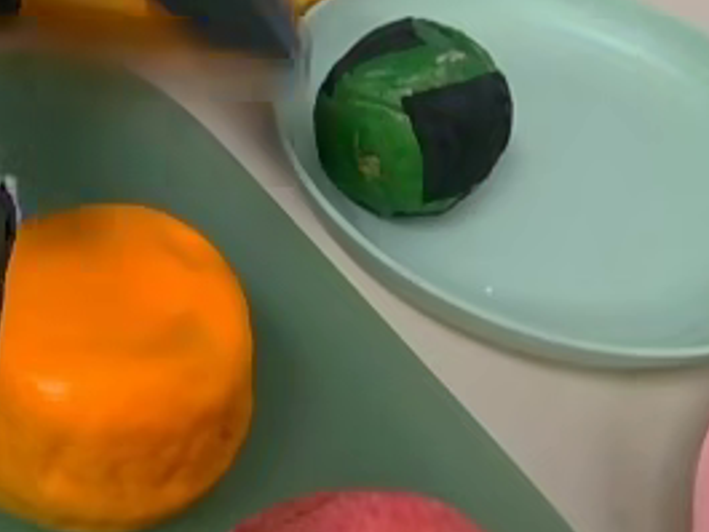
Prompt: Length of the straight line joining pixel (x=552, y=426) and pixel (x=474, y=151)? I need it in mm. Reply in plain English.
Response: My estimate is 84 millimetres.

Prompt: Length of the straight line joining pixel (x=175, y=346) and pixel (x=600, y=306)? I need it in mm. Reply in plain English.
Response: My estimate is 153 millimetres.

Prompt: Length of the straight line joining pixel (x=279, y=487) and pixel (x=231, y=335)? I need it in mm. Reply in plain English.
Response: My estimate is 52 millimetres.

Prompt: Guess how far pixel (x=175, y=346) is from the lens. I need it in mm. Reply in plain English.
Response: 219 millimetres, roughly.

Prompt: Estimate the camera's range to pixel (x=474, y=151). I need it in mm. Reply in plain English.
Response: Around 323 millimetres.

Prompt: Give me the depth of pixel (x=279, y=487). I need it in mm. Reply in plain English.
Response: It's 262 millimetres away.

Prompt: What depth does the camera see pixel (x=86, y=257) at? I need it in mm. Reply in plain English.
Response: Looks like 227 millimetres.

